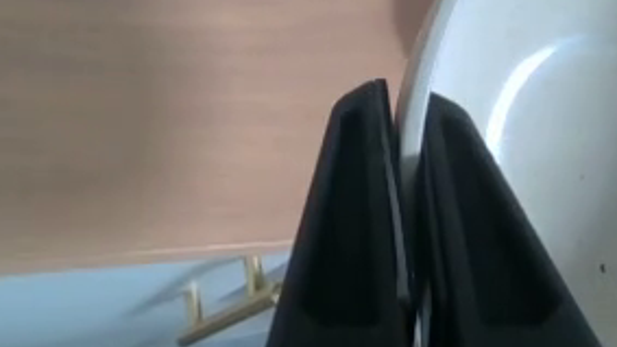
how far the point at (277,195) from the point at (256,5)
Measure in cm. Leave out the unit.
8.4
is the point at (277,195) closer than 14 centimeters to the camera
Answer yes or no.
No
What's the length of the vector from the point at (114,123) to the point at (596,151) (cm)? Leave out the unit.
15.6
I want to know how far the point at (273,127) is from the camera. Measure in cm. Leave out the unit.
27.4
